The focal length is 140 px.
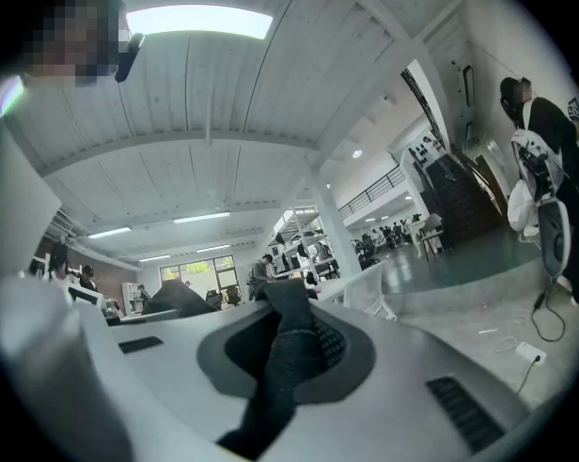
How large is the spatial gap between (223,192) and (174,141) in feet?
5.009

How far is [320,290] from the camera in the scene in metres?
1.294

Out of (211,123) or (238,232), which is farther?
(238,232)

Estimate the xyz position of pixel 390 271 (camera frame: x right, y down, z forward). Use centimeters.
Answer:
(213.6, 88.2, 254.4)

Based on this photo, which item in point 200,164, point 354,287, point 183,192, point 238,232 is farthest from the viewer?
point 238,232

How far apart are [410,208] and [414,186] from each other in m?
5.451

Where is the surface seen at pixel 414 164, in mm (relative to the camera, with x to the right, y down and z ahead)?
(4162, -2221, 3492)

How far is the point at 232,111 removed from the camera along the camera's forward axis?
1.298m

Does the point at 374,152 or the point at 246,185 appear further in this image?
the point at 374,152

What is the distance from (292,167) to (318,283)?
2.162m

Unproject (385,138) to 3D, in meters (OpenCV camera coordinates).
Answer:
(4.766, -4.619, 5.382)

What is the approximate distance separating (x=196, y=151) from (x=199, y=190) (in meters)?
0.909

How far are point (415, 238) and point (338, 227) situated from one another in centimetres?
200.5

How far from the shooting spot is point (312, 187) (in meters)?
2.378

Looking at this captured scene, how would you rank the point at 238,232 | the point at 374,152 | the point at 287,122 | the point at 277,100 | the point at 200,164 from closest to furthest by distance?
the point at 277,100 → the point at 287,122 → the point at 200,164 → the point at 238,232 → the point at 374,152

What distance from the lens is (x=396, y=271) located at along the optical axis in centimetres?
237.9

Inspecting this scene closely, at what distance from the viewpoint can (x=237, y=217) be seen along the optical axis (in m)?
3.899

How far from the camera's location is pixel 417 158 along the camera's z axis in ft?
15.051

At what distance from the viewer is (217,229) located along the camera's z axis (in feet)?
13.757

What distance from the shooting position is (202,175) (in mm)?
2073

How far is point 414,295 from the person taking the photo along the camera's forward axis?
3.993 feet

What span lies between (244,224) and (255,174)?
7.774 ft

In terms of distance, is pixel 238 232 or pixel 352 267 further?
pixel 238 232
